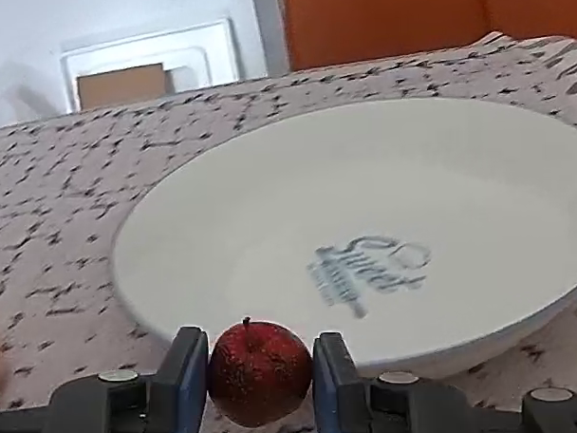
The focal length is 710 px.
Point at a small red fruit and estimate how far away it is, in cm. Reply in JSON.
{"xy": [257, 369], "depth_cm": 12.3}
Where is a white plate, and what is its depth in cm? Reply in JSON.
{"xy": [426, 228], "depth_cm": 30.7}
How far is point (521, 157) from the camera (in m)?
0.31
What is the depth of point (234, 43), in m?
1.78
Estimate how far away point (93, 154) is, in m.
0.49
